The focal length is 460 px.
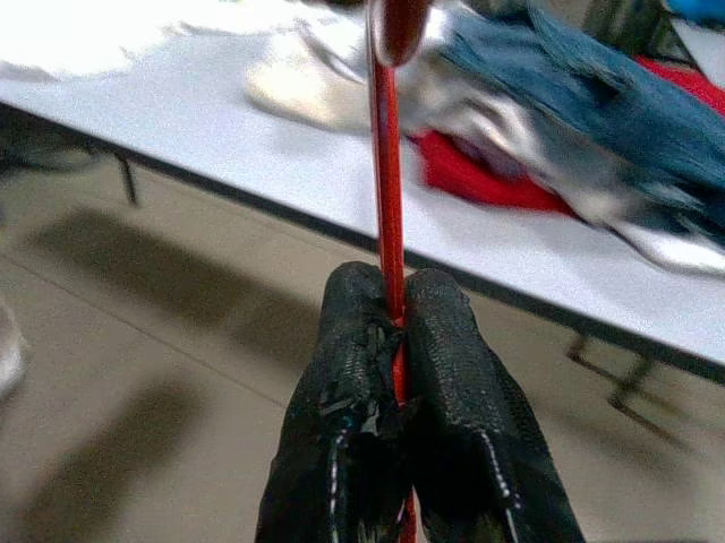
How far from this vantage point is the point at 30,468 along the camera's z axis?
2.735 feet

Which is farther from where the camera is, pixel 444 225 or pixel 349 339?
pixel 444 225

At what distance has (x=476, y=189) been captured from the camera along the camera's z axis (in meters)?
0.378

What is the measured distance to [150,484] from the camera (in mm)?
840

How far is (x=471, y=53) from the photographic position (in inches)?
14.56

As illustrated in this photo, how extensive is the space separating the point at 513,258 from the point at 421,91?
0.569 ft

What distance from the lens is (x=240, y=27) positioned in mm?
735

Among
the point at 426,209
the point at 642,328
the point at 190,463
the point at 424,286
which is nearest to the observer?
the point at 424,286

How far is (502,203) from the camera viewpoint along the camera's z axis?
0.378 meters

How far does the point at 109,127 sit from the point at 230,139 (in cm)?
10.9

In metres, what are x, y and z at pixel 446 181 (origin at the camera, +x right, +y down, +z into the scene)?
(0.071, -0.071, 0.390)

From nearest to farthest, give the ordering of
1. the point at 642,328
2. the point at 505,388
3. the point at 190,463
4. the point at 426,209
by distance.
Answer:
the point at 505,388 → the point at 642,328 → the point at 426,209 → the point at 190,463

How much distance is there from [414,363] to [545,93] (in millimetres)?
331

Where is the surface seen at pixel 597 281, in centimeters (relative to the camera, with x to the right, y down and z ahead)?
(17.3, 1.2, 33.7)

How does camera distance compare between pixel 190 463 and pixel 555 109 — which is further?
pixel 190 463

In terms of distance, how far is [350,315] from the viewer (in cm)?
7.5

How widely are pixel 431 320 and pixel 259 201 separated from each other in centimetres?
31.6

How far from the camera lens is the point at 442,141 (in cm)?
40.6

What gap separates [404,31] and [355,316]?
0.139 ft

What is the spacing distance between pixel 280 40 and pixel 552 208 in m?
0.567

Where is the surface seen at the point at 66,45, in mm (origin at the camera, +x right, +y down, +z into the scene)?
(-337, -249, 517)

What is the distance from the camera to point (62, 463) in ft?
2.772

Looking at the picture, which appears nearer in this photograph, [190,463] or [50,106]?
[50,106]
